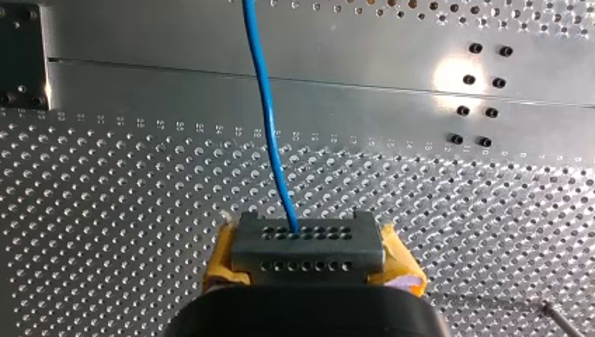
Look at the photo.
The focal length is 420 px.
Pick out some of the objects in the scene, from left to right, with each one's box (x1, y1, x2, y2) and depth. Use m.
1. black metal plate: [0, 3, 49, 110]; 0.414 m
2. black screw: [0, 93, 17, 104]; 0.421 m

